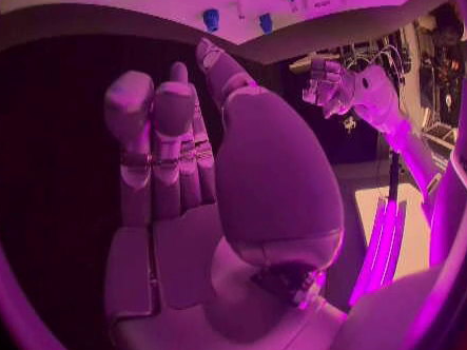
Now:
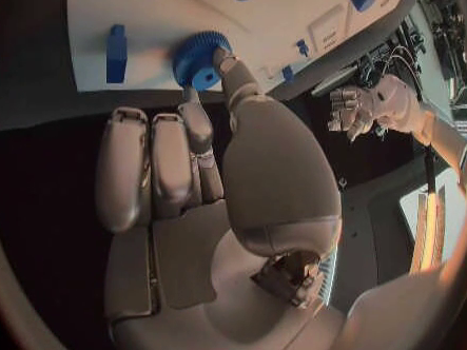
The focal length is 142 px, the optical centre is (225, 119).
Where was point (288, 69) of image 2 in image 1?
[267, 17]
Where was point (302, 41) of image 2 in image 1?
out of view
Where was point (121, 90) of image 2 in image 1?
[45, 3]
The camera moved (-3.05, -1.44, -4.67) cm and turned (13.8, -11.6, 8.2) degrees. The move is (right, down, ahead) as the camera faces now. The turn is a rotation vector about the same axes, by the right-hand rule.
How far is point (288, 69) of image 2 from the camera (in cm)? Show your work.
Match in image 1: (267, 17)
Lens distortion: too large to triangulate
Estimated depth ≈ 26.0 cm
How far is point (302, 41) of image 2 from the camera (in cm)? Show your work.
Match in image 1: out of view, so can't triangulate
Estimated depth ≈ 18.0 cm
